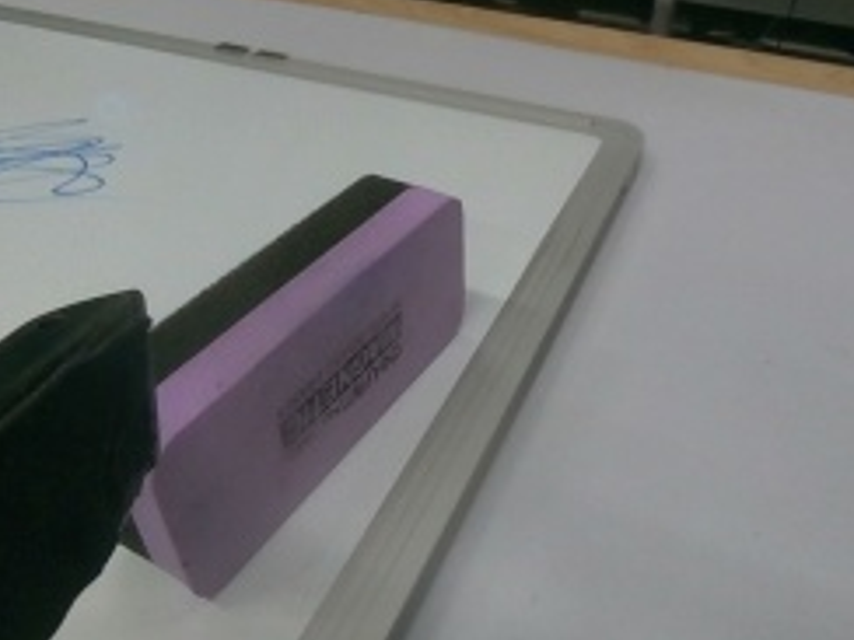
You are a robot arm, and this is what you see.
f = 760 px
The eraser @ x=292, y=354 is where the scribble has to end up. Which way does it move, left or right?
right
Is the scribble farther from or closer to the camera than the eraser? State which.
farther
To drag the eraser across to the scribble, does it go up or down in the image?
up
